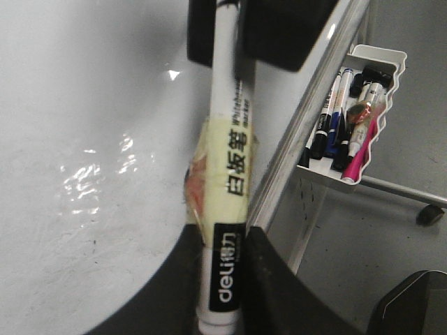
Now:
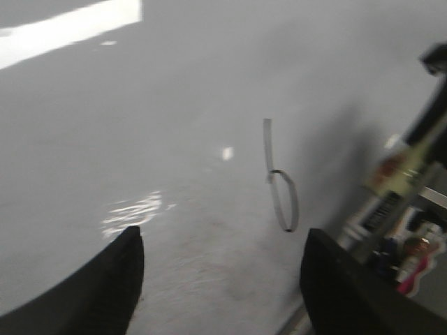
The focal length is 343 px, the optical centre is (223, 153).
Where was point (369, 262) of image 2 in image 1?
[316, 144]
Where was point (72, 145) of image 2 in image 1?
out of view
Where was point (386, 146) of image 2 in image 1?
hidden
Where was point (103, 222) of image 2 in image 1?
out of view
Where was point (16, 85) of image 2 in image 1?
out of view
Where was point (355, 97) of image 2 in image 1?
out of view
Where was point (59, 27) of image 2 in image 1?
out of view
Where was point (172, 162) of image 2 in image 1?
out of view
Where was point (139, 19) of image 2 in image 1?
out of view
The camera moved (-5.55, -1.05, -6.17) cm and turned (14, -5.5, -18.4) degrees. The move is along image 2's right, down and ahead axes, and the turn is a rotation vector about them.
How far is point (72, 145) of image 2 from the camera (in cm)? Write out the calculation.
In image 1: out of view, so can't triangulate
Depth ≈ 20.1 cm
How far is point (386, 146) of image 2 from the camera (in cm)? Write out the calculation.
In image 1: hidden, so can't triangulate
Depth ≈ 33.4 cm
